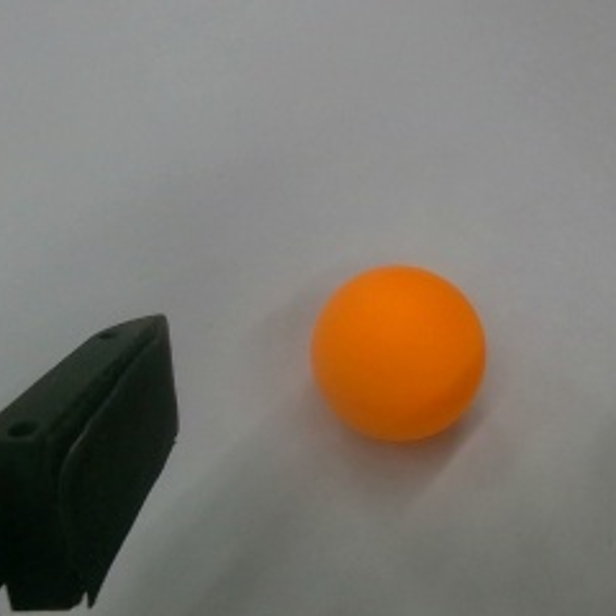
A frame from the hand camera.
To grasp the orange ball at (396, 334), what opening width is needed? 3.7 centimetres.
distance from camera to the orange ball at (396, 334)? 11.4 centimetres.
